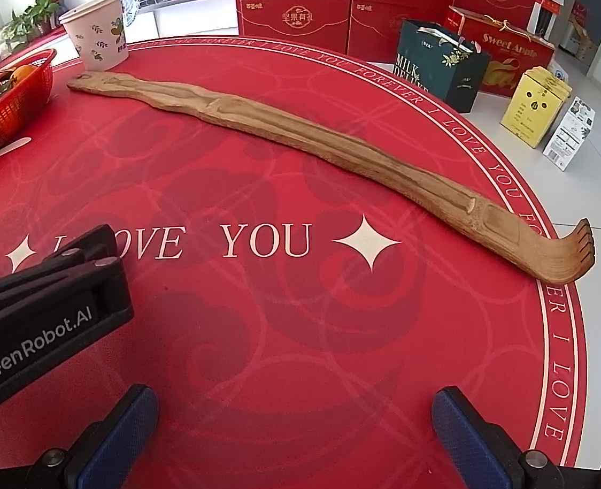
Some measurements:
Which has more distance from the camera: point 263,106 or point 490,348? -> Probably point 263,106.
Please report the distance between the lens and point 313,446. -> Point 313,446 sits about 9.6 cm away.
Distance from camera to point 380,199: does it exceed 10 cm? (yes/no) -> yes
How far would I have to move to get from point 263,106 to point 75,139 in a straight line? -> Just about 14.6 cm.
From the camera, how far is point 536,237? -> I'd say 14.3 cm.
